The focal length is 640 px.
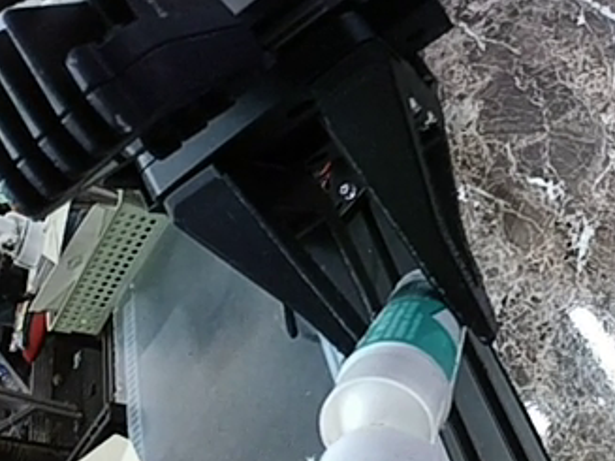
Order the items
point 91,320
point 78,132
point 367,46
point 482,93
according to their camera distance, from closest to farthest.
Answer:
point 78,132, point 367,46, point 482,93, point 91,320

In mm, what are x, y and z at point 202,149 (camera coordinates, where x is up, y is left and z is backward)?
(20, 26, -156)

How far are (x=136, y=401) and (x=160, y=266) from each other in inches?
7.07

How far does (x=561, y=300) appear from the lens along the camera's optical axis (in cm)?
33.3

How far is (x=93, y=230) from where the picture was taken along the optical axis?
82.0 cm

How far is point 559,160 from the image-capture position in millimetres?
363

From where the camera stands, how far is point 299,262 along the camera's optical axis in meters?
0.164

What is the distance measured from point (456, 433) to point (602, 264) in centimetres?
13.2

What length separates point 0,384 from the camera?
10.623ft

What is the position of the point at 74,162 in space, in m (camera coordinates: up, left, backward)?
(0.008, 0.031, -0.081)

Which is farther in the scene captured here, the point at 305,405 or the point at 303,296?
the point at 305,405

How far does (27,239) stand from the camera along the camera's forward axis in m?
1.277

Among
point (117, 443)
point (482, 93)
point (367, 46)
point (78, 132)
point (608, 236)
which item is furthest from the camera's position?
point (117, 443)

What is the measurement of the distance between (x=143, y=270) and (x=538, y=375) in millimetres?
658

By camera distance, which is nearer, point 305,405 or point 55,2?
point 55,2

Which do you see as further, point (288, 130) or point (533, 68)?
point (533, 68)

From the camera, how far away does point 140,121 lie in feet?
0.263

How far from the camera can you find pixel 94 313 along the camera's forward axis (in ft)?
3.069

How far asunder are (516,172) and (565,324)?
0.109 m

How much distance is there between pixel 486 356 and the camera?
366 millimetres

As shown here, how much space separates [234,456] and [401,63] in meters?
0.476

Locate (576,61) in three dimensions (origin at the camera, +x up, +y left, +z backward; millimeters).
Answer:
(106, -169, -371)

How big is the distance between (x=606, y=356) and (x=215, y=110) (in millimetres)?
246
